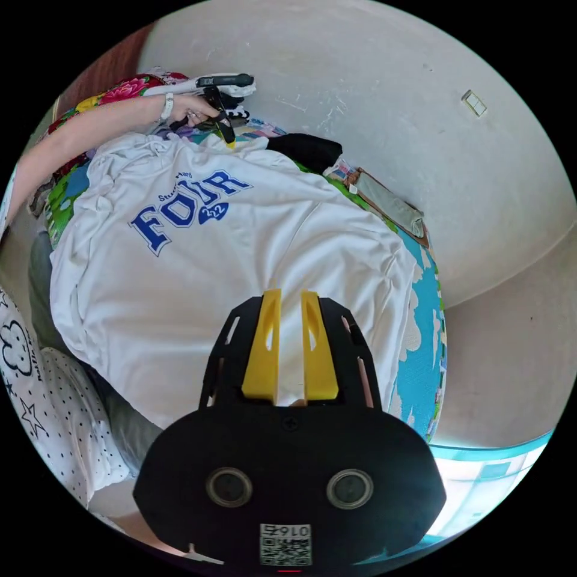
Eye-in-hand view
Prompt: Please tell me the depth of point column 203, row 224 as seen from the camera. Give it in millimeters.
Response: 258 millimeters

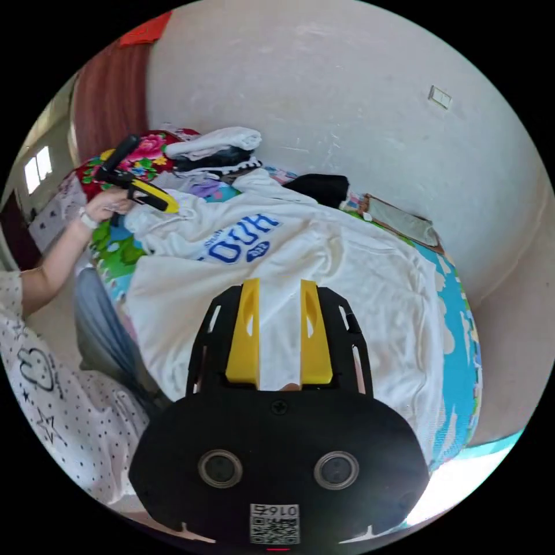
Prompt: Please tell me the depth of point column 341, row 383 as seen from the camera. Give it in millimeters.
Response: 56 millimeters

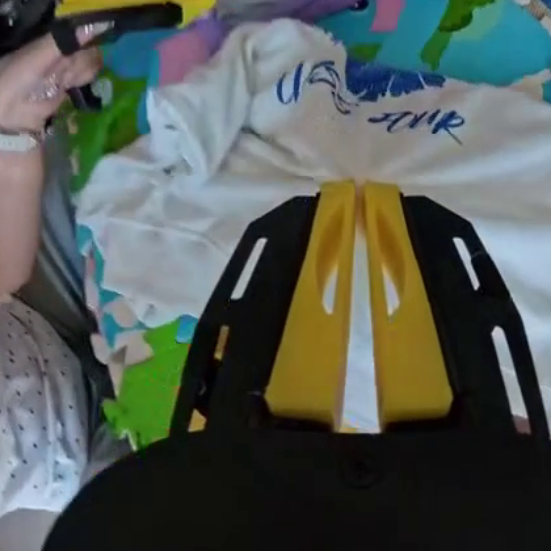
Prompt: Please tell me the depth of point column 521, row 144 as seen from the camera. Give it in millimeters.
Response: 281 millimeters

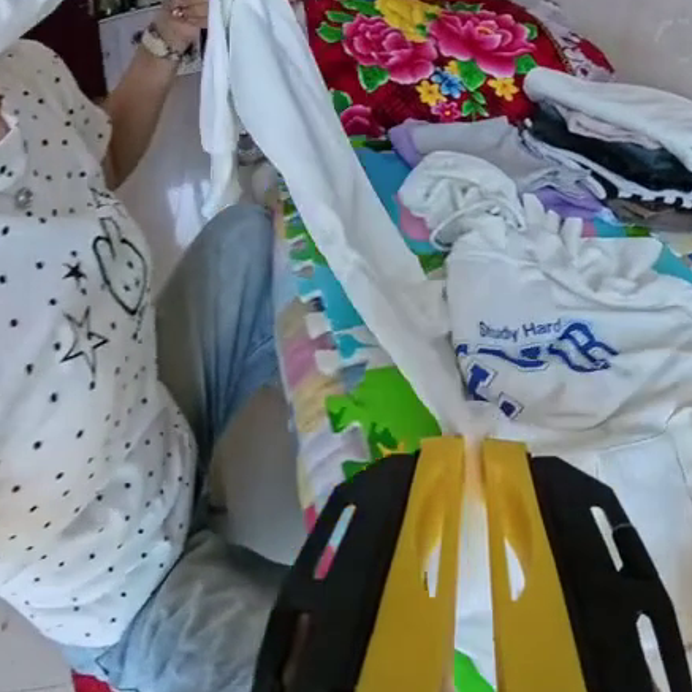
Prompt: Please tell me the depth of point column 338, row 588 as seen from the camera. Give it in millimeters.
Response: 71 millimeters

